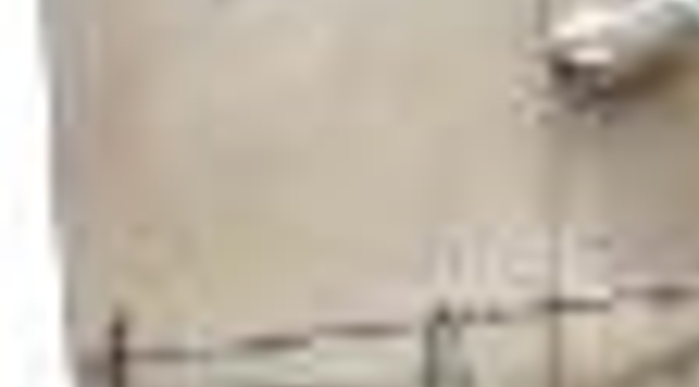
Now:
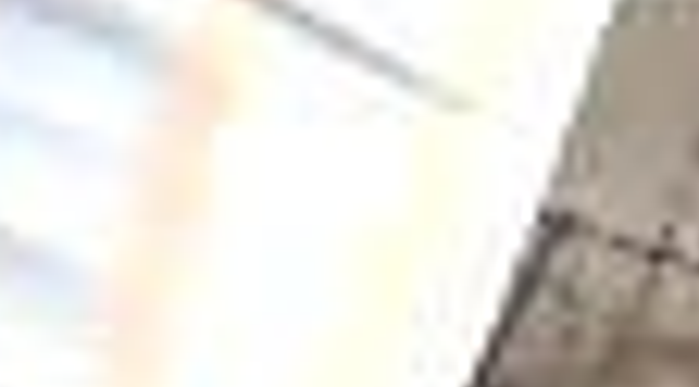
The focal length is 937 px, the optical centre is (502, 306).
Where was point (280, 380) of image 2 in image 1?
out of view
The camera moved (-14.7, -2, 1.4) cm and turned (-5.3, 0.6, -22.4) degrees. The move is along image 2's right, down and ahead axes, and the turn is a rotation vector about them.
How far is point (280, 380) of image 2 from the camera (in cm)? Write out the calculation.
In image 1: out of view, so can't triangulate
Depth ≈ 24.8 cm
